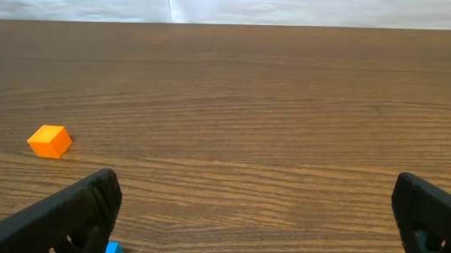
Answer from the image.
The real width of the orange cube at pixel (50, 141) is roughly 4.0 centimetres.
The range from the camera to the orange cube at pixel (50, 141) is 30.7 centimetres.
